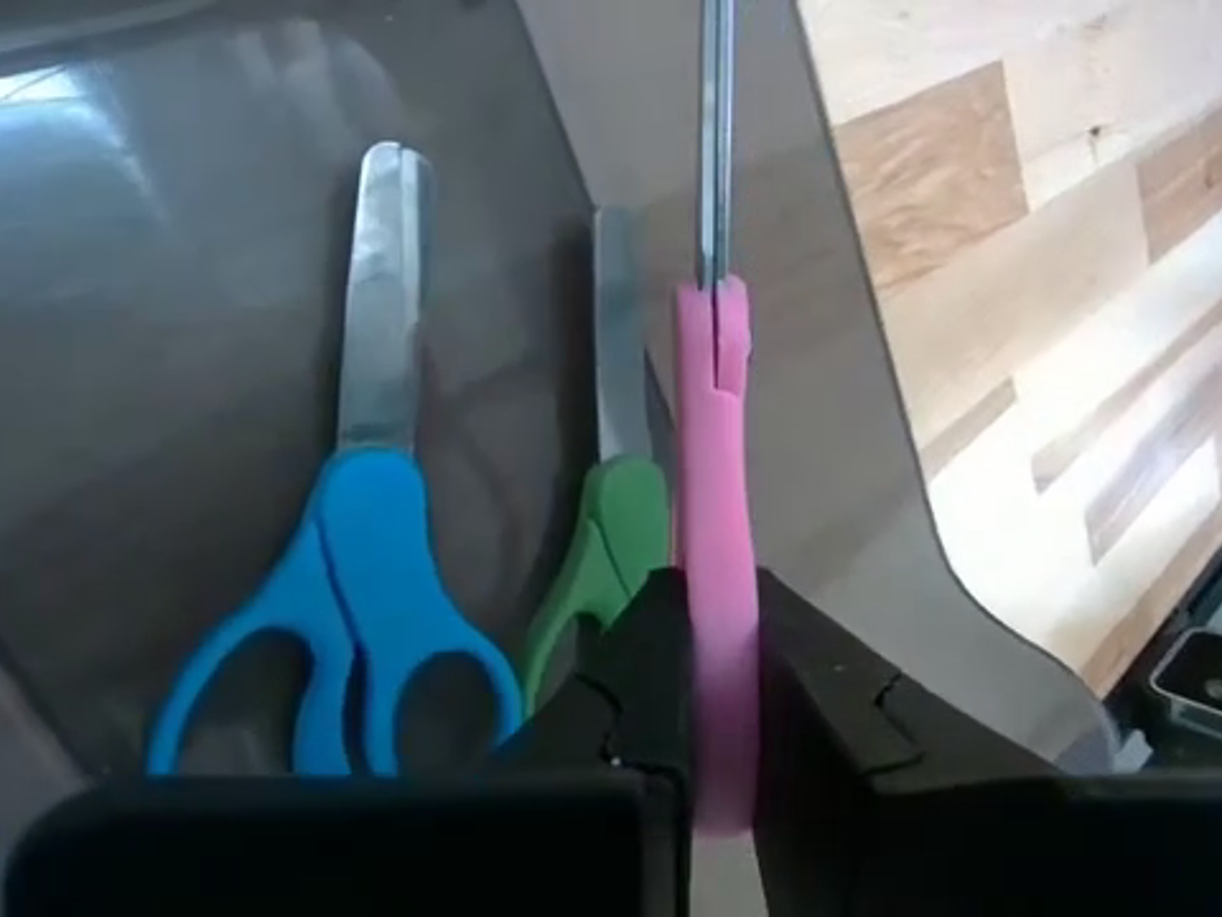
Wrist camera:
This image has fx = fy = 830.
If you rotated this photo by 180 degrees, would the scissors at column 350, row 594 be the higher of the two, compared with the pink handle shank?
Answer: yes
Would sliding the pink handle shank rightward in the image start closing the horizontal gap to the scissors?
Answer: no
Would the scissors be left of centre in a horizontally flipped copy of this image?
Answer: no
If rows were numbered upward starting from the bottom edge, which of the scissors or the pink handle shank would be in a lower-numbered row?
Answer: the scissors
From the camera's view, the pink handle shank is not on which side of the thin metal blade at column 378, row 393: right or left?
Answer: left
